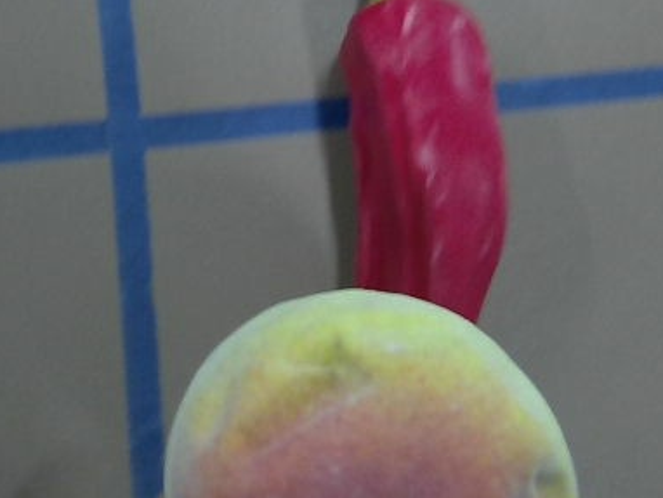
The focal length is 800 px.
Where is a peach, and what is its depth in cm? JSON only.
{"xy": [356, 422], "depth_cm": 13.7}
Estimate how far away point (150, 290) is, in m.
0.227
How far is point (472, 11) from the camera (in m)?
0.251
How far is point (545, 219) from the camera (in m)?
0.244
